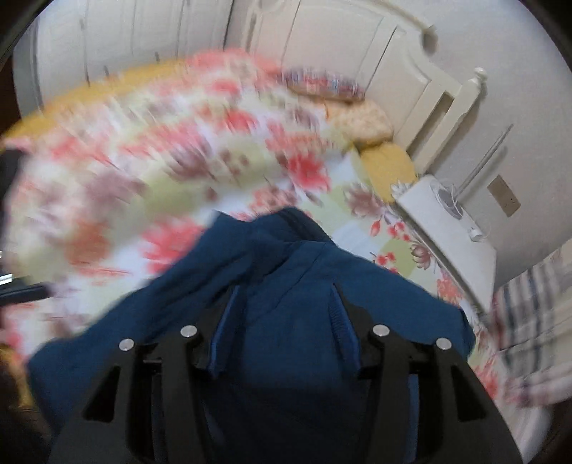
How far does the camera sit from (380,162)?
0.746 meters

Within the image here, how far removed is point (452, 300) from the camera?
27.4 centimetres

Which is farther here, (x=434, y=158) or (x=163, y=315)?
(x=434, y=158)

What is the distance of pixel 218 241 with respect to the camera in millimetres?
171

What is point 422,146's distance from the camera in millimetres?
780

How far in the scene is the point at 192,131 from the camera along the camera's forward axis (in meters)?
0.268

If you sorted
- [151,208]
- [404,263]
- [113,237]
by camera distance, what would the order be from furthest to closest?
[404,263]
[151,208]
[113,237]

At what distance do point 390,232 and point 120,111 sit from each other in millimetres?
505

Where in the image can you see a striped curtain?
(529, 314)

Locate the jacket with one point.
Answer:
(286, 343)

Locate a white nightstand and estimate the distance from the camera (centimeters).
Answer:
(450,232), 63.4 centimeters

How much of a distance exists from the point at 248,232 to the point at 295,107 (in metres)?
0.310

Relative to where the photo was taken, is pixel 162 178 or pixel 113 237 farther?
pixel 162 178

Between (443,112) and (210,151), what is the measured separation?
910mm

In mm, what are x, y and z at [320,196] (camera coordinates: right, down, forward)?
(53, -56, 320)

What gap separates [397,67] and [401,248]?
2.973 ft

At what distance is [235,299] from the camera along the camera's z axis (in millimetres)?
108

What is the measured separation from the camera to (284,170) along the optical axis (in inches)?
12.79

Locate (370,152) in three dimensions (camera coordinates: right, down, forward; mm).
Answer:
(334, -320, 770)

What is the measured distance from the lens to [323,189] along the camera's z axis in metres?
0.330
